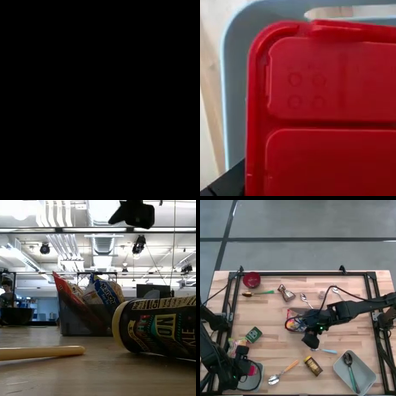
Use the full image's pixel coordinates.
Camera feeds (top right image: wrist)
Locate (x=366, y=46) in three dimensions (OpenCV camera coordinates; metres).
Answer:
(0.018, -0.013, 0.073)

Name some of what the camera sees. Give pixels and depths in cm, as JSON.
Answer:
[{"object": "stiff red plastic lidded container", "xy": [332, 140], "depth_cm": 7.0}]

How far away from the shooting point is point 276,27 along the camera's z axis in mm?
71

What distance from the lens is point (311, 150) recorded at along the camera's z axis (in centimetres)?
6.9

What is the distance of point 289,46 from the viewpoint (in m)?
0.070

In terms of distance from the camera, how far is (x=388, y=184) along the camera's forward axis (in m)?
0.072

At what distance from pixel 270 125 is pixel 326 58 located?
22 mm

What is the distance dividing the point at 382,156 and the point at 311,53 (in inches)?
1.27

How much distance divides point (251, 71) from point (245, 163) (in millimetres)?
23

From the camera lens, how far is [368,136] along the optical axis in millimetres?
71

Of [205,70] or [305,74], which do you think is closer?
[305,74]

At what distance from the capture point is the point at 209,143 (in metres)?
0.207

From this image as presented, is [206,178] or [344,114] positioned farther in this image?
[206,178]

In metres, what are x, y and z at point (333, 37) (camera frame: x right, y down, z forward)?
(0.009, -0.015, 0.071)

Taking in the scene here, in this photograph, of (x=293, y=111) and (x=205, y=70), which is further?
(x=205, y=70)

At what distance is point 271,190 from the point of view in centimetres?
6.8

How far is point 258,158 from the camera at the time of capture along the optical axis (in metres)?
0.069

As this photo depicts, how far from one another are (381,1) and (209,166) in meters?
0.161
